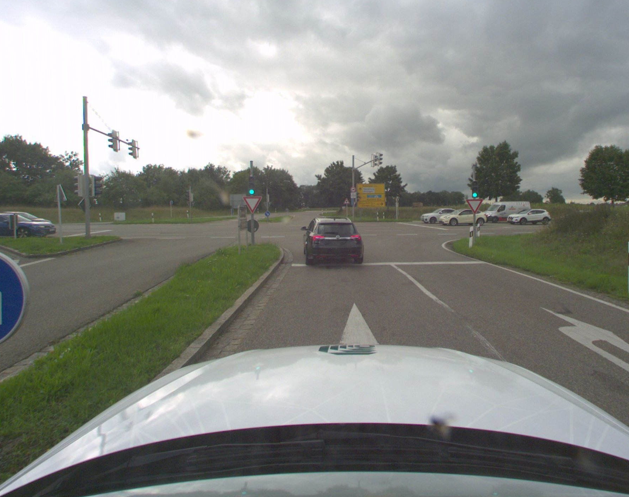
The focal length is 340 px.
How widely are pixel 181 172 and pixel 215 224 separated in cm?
5076

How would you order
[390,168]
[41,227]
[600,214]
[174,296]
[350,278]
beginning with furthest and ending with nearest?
1. [390,168]
2. [41,227]
3. [600,214]
4. [350,278]
5. [174,296]

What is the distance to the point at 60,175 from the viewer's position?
54362 mm

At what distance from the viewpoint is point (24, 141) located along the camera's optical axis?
64.5 meters

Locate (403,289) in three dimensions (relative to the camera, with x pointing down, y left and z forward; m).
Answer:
(0.83, -1.86, 7.07)

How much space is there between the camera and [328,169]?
70.8 meters

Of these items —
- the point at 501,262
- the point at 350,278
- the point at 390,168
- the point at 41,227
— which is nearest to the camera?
the point at 350,278

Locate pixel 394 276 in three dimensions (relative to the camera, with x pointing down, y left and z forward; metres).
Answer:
(0.68, -2.04, 8.66)

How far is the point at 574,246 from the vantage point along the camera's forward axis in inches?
461

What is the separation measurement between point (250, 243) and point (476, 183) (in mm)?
43857

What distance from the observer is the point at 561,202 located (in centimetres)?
5419

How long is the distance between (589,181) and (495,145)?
16.5 m

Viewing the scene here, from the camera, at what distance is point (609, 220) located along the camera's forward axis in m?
11.6

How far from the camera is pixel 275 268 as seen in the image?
31.8 ft

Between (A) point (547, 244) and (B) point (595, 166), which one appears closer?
(A) point (547, 244)

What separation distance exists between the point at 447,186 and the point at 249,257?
35.5 ft

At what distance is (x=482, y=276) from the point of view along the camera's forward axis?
8.34 meters

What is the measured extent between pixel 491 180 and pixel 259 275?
48.2m

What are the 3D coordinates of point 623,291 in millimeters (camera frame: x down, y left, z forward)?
(817, -5872, 6151)

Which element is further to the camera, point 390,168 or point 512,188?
point 390,168

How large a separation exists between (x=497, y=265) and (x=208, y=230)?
22.5 meters

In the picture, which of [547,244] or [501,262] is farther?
[547,244]

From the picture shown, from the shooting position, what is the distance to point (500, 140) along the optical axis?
47242 millimetres
